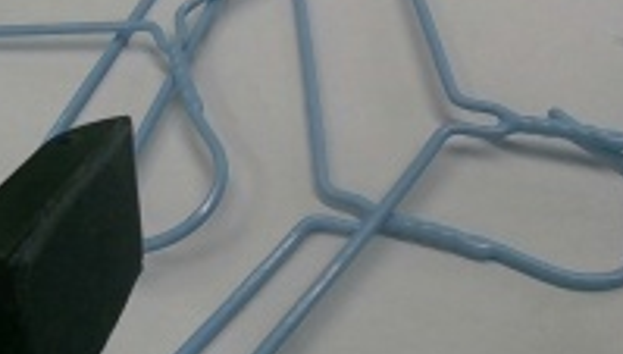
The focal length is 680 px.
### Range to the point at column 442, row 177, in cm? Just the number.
21.5

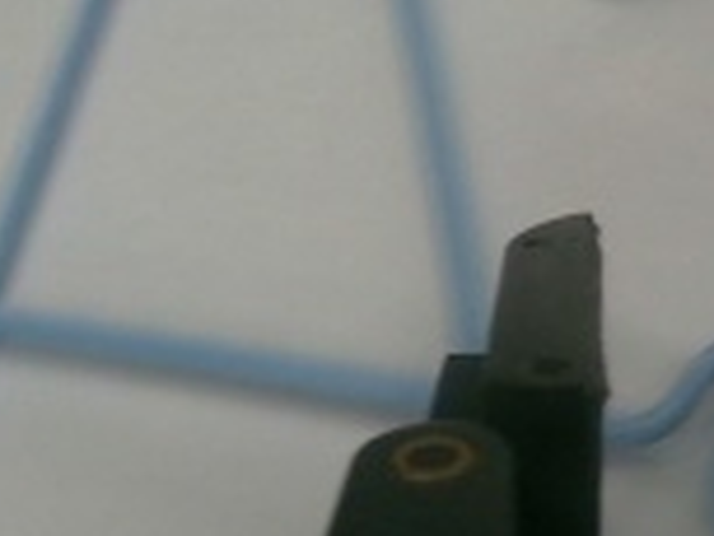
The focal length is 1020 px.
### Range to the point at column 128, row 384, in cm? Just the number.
17.2

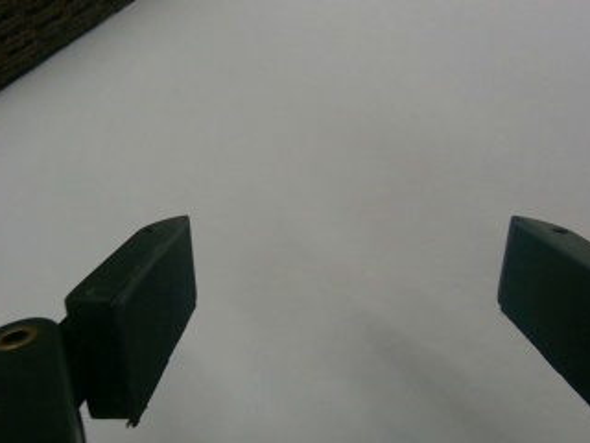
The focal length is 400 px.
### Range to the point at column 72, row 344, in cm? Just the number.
6.7

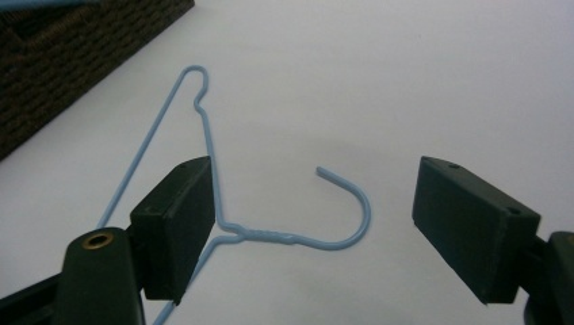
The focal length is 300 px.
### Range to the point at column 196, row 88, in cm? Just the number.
31.2

